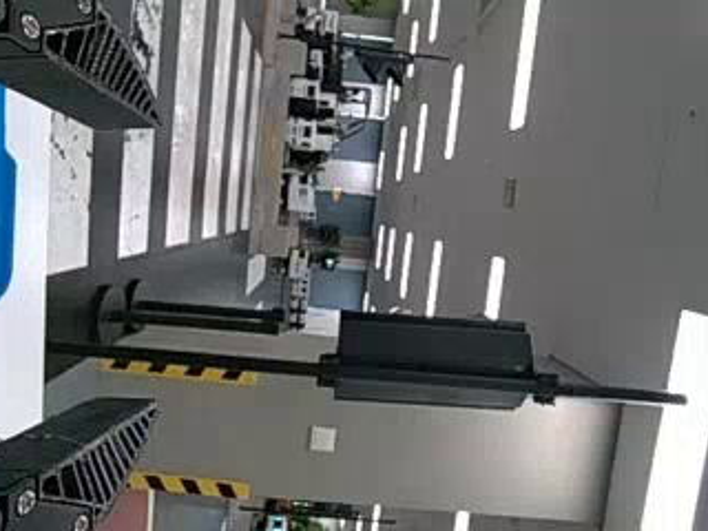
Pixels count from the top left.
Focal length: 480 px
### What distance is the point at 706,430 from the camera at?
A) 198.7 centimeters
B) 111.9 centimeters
A

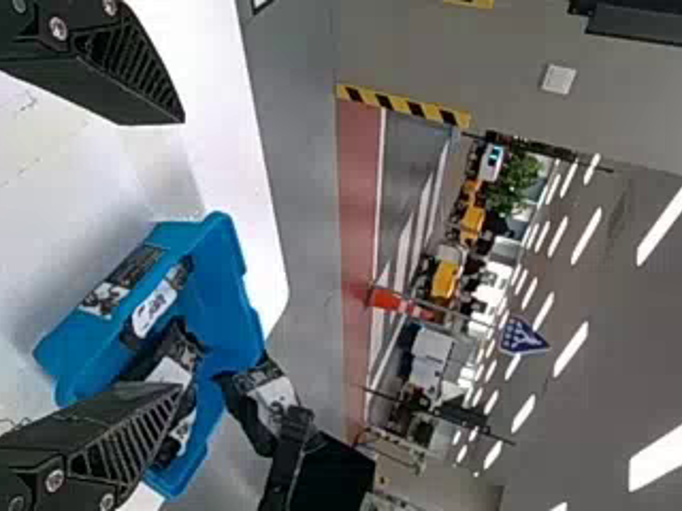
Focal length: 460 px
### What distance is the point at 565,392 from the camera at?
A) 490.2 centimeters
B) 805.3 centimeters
A

